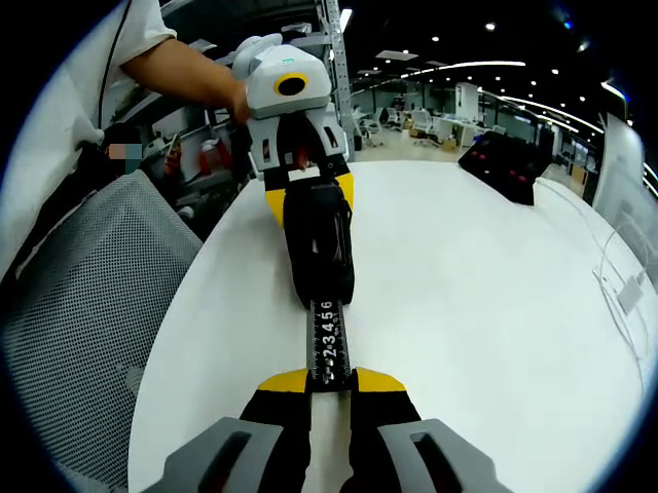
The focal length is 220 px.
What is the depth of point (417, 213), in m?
0.272
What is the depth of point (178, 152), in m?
0.770
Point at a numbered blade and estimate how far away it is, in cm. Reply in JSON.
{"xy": [330, 369], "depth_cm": 11.3}
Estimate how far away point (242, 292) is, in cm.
18.8
